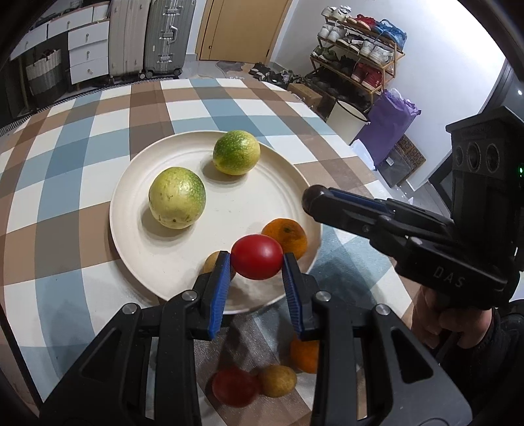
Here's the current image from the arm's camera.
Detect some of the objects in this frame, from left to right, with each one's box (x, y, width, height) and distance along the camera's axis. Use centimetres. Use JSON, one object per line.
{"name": "white round plate", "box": [110, 131, 211, 183], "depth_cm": 15.0}
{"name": "yellow green round fruit", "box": [148, 167, 58, 62], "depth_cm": 13.6}
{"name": "small brown potato", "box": [202, 251, 34, 28], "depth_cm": 14.1}
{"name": "yellow green round fruit", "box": [213, 130, 47, 46], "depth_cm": 19.1}
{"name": "cardboard box", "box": [288, 83, 35, 28], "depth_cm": 131.0}
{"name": "wooden shoe rack", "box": [310, 18, 95, 86], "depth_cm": 99.1}
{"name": "white trash bin", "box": [326, 100, 44, 45], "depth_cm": 109.3}
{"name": "purple plastic bag", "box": [355, 90, 66, 77], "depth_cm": 98.6}

